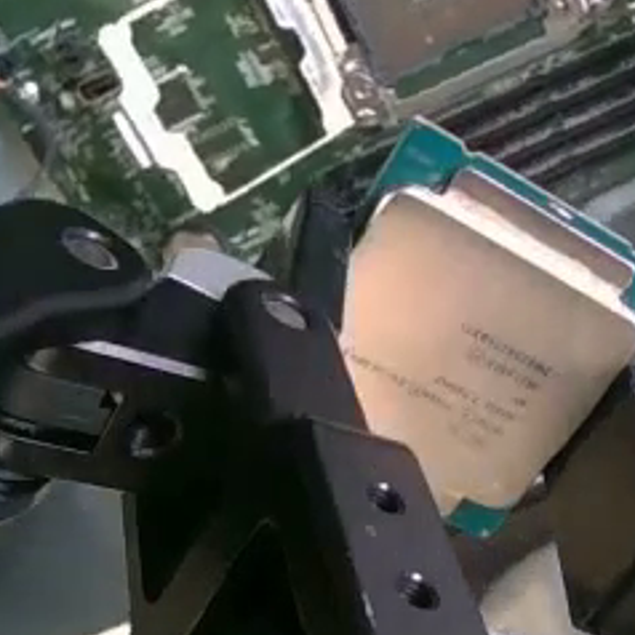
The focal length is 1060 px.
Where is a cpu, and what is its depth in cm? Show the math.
Location: (484, 342)
Opposite edges: (347, 259), (587, 413)
Size in the image = sqrt((587 - 347)^2 + (413 - 259)^2) = 285 px
Physical size: about 4.1 cm
Depth = focal length * physical size / size in the image = 1060 * 4.1 / 285 = 15.2 cm
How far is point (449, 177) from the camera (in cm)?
13.7
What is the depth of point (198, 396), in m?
0.106
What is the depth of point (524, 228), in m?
0.140
